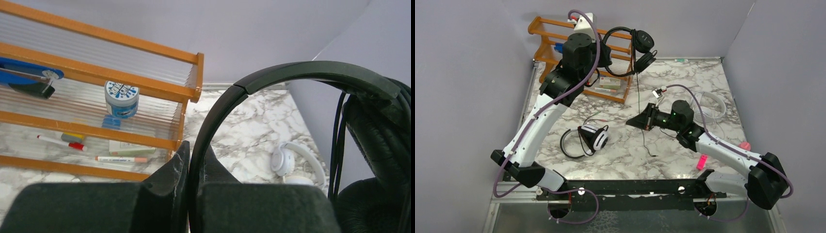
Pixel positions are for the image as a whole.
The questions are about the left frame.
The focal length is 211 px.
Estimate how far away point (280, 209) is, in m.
0.031
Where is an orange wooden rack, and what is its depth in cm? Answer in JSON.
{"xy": [146, 87], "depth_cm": 34.1}
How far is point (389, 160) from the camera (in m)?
0.115
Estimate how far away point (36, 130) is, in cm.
51.9
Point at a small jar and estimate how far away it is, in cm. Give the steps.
Location: (121, 98)
Endpoints: (105, 98), (138, 102)
Apparent size = sqrt((138 - 105)**2 + (102 - 98)**2) = 33 px
Actual size ~ 6.1 cm
Distance from the camera = focal length * actual size / apparent size = 211 * 6.1 / 33 = 39.0 cm
